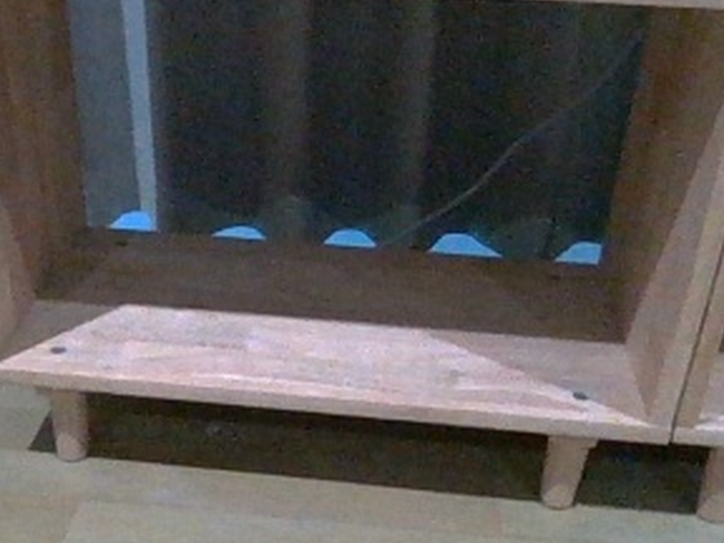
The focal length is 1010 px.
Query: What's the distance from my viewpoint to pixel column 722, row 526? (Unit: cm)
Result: about 94.4 centimeters
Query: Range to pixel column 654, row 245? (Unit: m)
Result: about 0.846 meters
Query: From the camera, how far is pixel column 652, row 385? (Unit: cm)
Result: about 81.6 centimeters
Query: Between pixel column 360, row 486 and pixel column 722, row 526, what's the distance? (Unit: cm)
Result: about 33.7 centimeters
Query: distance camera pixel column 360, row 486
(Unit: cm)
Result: about 96.3 centimeters
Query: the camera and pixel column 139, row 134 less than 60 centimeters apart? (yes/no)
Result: no
